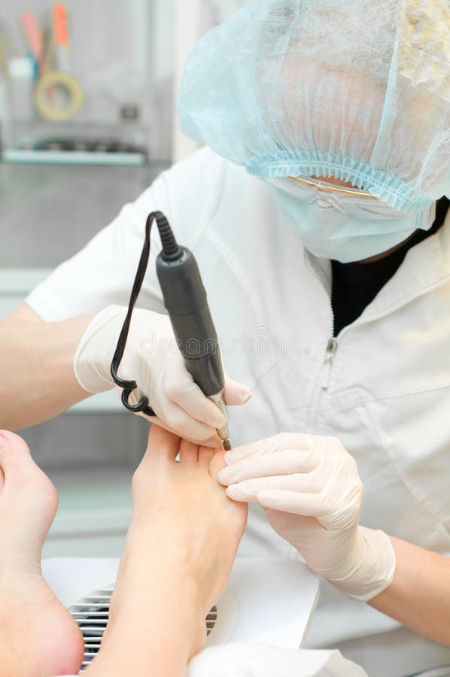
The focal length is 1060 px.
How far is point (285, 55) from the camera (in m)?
0.935
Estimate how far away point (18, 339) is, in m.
1.130
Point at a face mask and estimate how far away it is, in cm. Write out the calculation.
Pixel: (344, 220)
Edges: (279, 207), (427, 229)
Apparent span = √((427 − 279)² + (229 − 207)²) = 150 px
True span ≈ 14.1 cm
Distance = focal length × true span ÷ apparent span = 1060 × 14.1 ÷ 150 = 99.6 cm
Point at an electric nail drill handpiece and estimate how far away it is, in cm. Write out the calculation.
Pixel: (181, 320)
Edges: (159, 211), (226, 448)
Apparent span = √((226 − 159)² + (448 − 211)²) = 246 px
True span ≈ 19.6 cm
Distance = focal length × true span ÷ apparent span = 1060 × 19.6 ÷ 246 = 84.5 cm
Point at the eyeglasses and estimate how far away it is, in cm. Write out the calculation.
Pixel: (333, 187)
Edges: (290, 177), (377, 198)
Apparent span = √((377 − 290)² + (198 − 177)²) = 89 px
True span ≈ 8.3 cm
Distance = focal length × true span ÷ apparent span = 1060 × 8.3 ÷ 89 = 98.9 cm
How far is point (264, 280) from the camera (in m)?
1.153
